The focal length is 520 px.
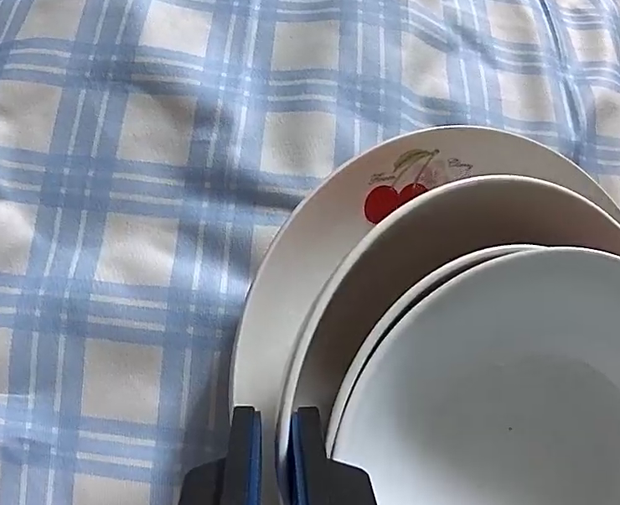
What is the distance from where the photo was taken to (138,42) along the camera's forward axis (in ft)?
0.656

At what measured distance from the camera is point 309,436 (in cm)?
10.4

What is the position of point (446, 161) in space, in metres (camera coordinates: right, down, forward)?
(0.050, -0.033, 0.182)

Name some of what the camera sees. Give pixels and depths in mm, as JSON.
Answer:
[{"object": "white plate", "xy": [460, 221], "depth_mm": 131}, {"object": "white bowl", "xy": [534, 414], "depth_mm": 128}, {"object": "cherry-print plate", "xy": [333, 239], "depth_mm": 161}, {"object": "checked cloth", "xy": [31, 162], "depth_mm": 180}]

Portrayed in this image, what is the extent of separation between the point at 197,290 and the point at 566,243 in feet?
0.413

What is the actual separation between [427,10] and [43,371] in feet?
0.781

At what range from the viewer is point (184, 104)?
0.651 feet

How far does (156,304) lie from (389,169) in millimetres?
95

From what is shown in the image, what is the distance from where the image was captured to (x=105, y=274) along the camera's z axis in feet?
0.588

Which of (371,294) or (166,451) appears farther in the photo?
(166,451)

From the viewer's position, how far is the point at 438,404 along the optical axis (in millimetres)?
125

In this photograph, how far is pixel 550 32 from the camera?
25.6 cm

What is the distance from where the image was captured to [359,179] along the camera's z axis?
168 mm

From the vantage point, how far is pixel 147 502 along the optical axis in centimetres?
16.1

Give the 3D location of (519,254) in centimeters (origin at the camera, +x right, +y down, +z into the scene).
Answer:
(5.2, 0.0, 12.0)

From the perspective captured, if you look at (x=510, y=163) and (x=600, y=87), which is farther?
(x=600, y=87)

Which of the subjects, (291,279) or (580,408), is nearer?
(580,408)

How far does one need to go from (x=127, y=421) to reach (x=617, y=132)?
0.891 feet
